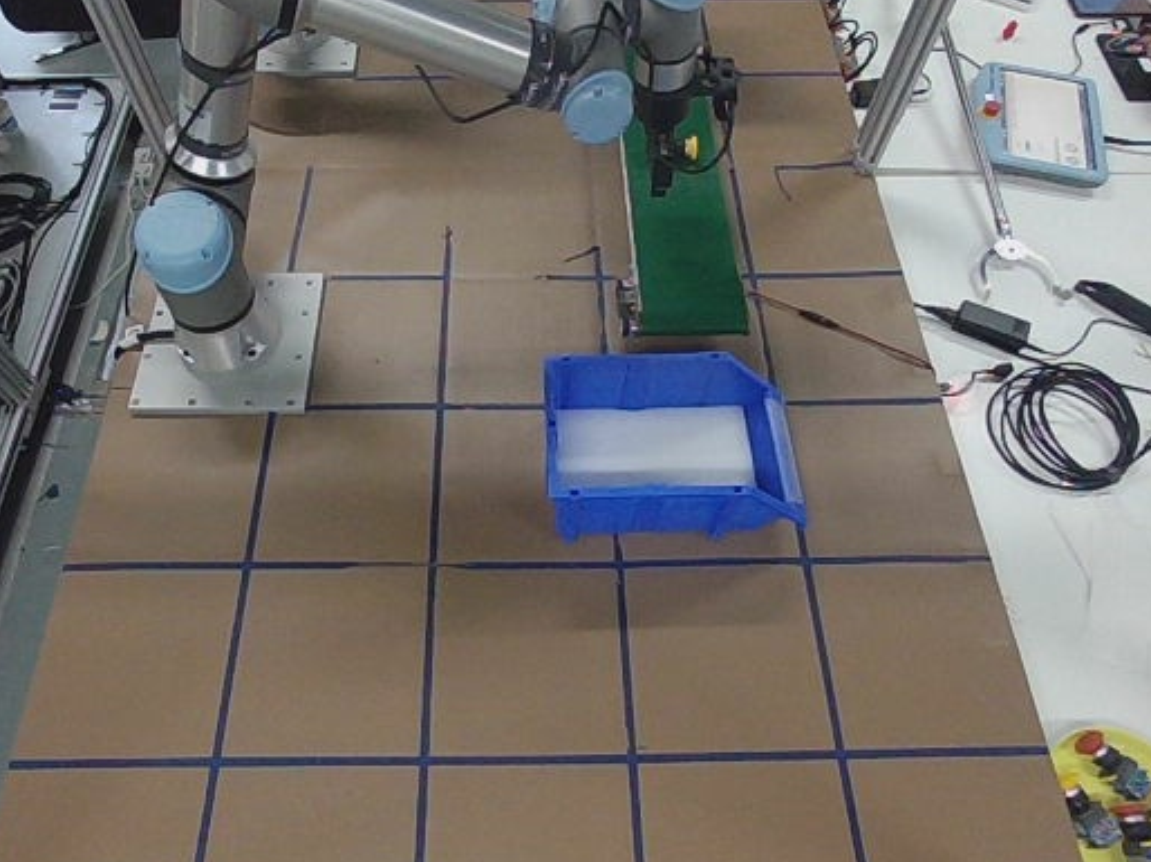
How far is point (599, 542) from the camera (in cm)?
107.9
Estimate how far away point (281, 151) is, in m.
1.442
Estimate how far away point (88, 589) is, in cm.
105.3
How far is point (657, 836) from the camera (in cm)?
90.7
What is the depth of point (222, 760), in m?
0.949
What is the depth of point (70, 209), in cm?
228.3
